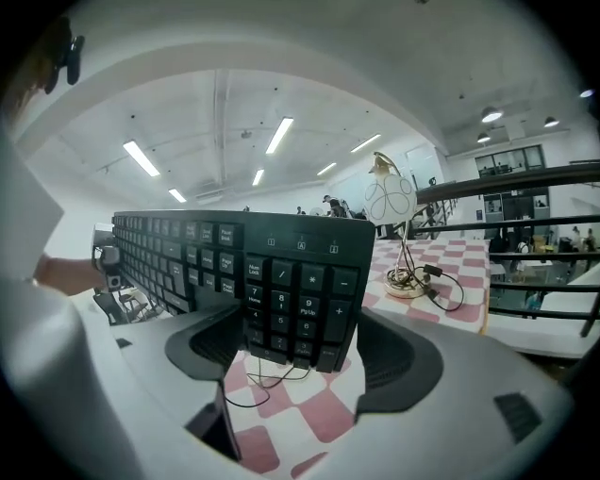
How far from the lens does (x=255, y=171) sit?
17.823ft

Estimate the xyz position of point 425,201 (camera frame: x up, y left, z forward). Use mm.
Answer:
(237, -774, 696)

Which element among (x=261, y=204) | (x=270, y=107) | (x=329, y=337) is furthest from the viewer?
(x=261, y=204)

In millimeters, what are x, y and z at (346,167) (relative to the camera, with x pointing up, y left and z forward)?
(3417, -2196, 6121)

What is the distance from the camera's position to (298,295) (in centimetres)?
8.0

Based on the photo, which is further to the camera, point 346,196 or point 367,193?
point 346,196

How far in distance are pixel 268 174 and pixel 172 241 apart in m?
6.652

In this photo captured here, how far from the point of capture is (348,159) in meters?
5.779

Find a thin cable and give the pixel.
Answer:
(268, 380)

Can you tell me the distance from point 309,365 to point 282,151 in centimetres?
541.1

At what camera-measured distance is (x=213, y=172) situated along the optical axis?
422.1 centimetres

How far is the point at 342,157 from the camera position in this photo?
5724mm

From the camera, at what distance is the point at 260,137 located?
11.438ft

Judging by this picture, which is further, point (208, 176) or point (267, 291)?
point (208, 176)

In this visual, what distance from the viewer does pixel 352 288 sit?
75mm

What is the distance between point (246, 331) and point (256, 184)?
613.0cm

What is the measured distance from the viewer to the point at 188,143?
245.3 cm

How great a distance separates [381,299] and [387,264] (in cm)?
24.4
